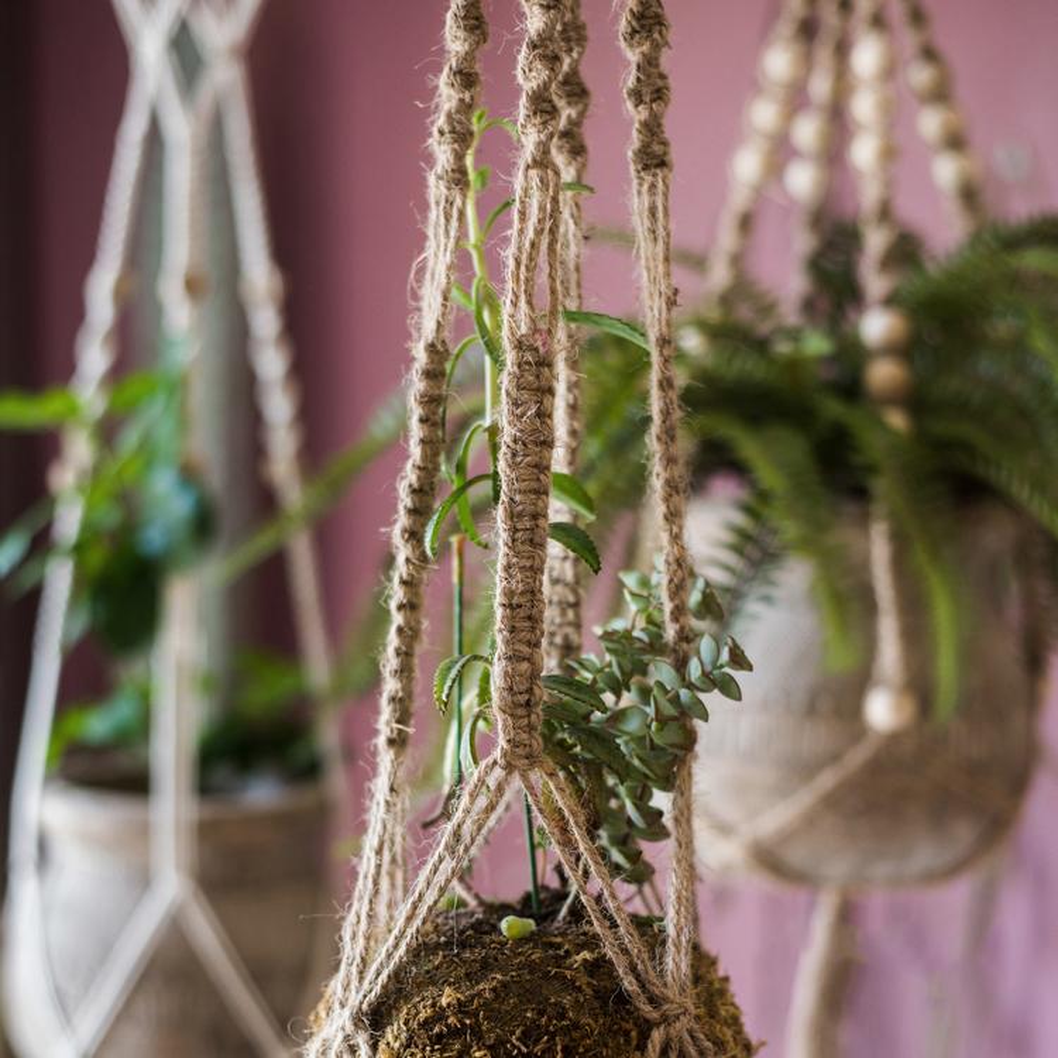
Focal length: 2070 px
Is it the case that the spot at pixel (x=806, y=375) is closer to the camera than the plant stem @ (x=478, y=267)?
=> No
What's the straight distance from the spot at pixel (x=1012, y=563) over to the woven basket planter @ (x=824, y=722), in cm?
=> 17.2 cm
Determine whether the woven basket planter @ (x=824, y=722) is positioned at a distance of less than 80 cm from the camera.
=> No
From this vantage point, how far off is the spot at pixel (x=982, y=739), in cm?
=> 114.8 cm
